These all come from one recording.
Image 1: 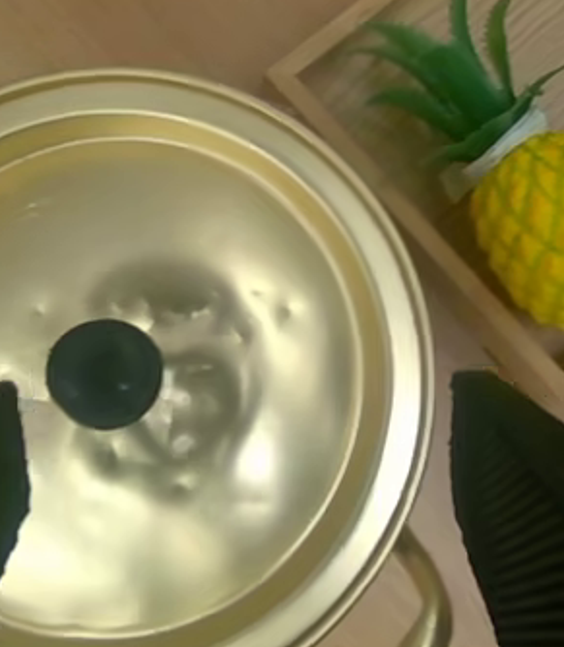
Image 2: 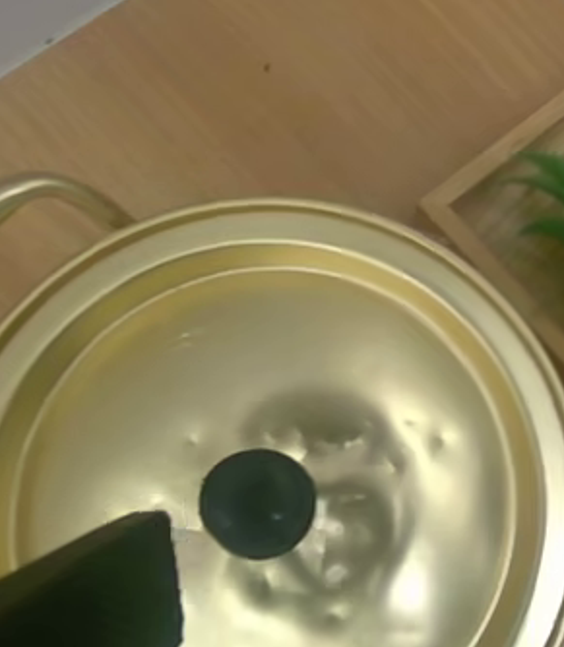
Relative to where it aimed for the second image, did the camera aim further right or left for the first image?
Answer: right
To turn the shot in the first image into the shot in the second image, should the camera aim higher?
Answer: yes
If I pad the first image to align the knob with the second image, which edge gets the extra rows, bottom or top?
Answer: top
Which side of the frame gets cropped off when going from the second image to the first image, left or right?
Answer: left
